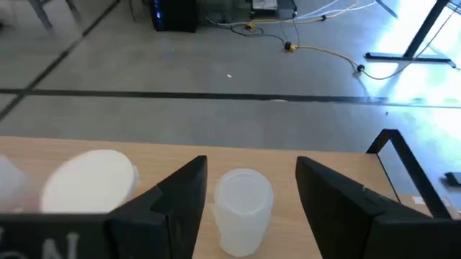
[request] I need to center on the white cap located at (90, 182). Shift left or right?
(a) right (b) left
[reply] b
